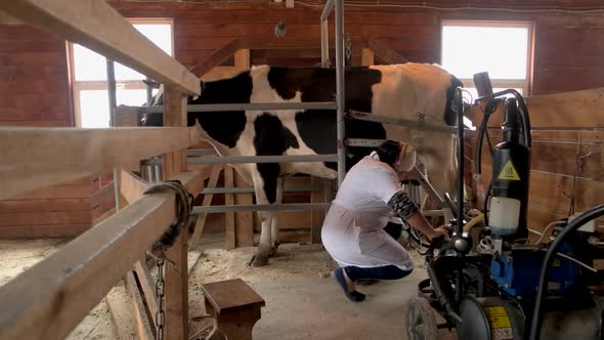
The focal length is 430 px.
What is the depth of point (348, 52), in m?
2.980
